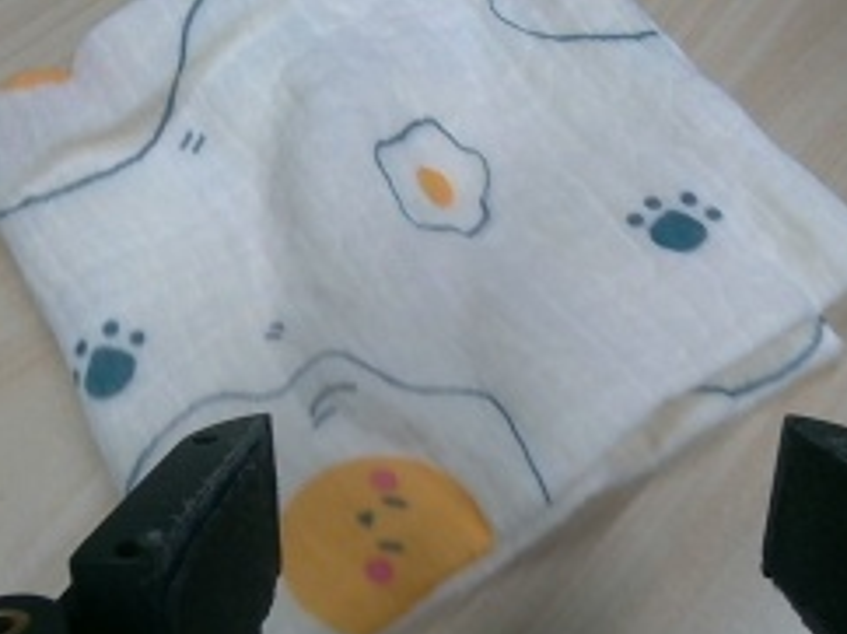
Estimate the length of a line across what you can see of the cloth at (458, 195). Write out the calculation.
True size ≈ 14.7 cm
Edge pixels: (91, 433), (679, 52)
Size in the image = √((679 − 91)² + (433 − 52)²) = 701 px
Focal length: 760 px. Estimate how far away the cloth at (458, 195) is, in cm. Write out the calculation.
Depth = focal length × true size ÷ size in the image = 760 × 14.7 ÷ 701 = 15.9 cm
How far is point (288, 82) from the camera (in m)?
0.164
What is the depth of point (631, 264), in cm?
15.0
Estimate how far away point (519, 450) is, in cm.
13.4
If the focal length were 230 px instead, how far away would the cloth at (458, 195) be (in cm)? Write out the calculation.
Depth = focal length × true size ÷ size in the image = 230 × 14.7 ÷ 701 = 4.8 cm
